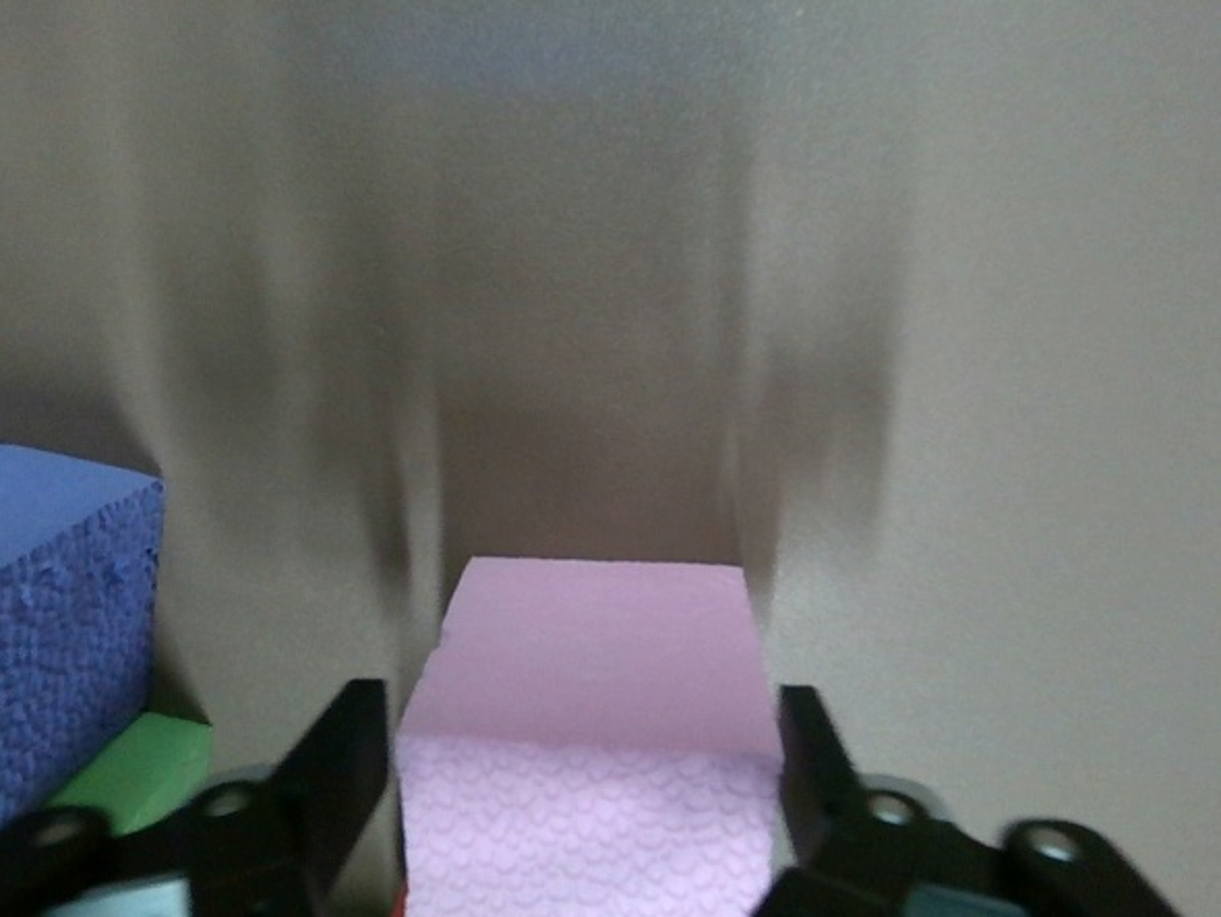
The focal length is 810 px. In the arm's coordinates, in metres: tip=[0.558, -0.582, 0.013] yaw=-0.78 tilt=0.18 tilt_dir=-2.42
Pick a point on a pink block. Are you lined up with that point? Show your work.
Pink block: at (588, 737)
Where the gripper would land: (583, 738)
Offset right in the image ≈ 0.005 m
Offset up in the image ≈ 0.029 m
Image right, in the arm's axes = (cos(yaw), sin(yaw)) = (cos(-0.78), sin(-0.78)) = (0.711, -0.703)
Image up, in the arm's axes = (-sin(yaw), cos(yaw)) = (0.703, 0.711)
Move = offset right × image right + offset up × image up = 0.005 × (0.711, -0.703) + 0.029 × (0.703, 0.711) = (0.024, 0.017) m
Target = tip + move = (0.558, -0.582) + (0.024, 0.017) = (0.582, -0.565) m
Length of the move = √(0.024² + 0.017²) = 0.029 m
Lined up (within 0.02 m)? 0.029 ≥ 0.02, so no
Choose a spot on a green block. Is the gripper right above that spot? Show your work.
Green block: at (152, 768)
Where the gripper would land: (583, 738)
Offset right in the image ≈ -0.095 m
Offset up in the image ≈ -0.011 m
Image right, in the arm's axes = (cos(yaw), sin(yaw)) = (cos(-0.78), sin(-0.78)) = (0.711, -0.703)
Image up, in the arm's axes = (-sin(yaw), cos(yaw)) = (0.703, 0.711)
Move = offset right × image right + offset up × image up = -0.095 × (0.711, -0.703) + (-0.011) × (0.703, 0.711) = (-0.075, 0.059) m
Target = tip + move = (0.558, -0.582) + (-0.075, 0.059) = (0.483, -0.523) m
Length of the move = √((-0.075)² + 0.059²) = 0.095 m
Lined up (within 0.02 m)? 0.095 ≥ 0.02, so no
